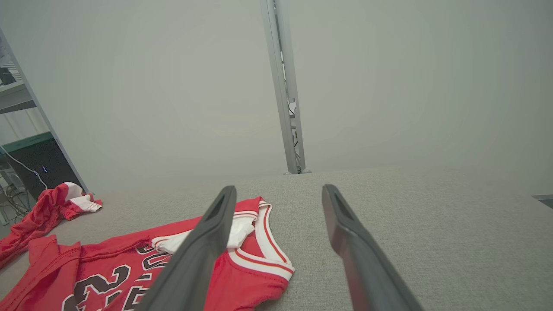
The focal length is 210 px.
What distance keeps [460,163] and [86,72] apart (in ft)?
4.44

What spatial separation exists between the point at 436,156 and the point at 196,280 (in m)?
0.86

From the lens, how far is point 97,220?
0.43m

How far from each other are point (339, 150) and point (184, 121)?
1.869 ft

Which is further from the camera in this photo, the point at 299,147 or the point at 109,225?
the point at 299,147

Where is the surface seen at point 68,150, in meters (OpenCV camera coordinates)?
(-0.906, -0.022, 0.911)

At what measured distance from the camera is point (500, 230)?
10.08 inches

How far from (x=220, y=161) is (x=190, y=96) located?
25.7 cm

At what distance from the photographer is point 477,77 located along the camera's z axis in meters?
0.60

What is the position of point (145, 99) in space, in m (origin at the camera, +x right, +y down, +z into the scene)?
(-0.474, -0.203, 0.773)

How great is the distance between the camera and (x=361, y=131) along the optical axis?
720mm

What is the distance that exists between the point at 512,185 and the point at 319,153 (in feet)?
1.64

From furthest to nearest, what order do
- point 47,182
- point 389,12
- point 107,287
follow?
point 47,182 > point 389,12 > point 107,287

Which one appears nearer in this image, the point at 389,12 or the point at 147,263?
the point at 147,263

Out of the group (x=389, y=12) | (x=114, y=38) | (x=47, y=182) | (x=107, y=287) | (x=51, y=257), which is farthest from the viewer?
(x=47, y=182)

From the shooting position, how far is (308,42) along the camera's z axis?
0.65 meters

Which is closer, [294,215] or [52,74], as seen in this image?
[294,215]

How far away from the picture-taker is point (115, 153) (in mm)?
882

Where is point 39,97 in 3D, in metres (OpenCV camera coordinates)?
(-0.962, -0.234, 0.829)

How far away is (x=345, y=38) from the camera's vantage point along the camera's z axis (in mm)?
625

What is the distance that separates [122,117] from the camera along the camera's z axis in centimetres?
81.4

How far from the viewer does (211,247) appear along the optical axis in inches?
3.02

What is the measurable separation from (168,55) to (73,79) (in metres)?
0.42
